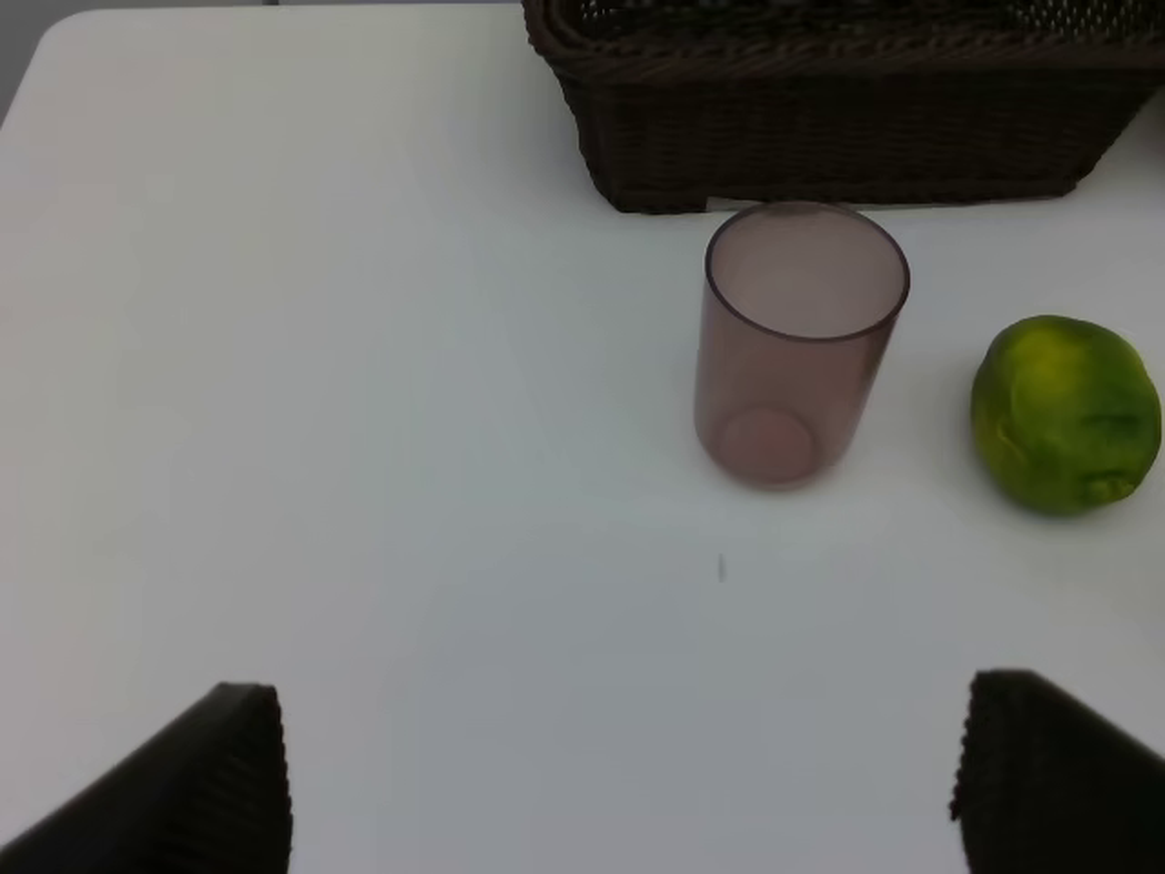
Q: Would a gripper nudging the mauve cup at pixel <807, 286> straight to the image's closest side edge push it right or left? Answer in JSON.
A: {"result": "right"}
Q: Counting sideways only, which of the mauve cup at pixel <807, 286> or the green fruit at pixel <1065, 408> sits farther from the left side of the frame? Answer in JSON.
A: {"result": "the green fruit"}
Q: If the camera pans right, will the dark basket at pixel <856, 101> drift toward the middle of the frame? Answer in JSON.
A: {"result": "yes"}
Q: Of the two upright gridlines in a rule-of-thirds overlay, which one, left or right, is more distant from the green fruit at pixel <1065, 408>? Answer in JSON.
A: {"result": "left"}
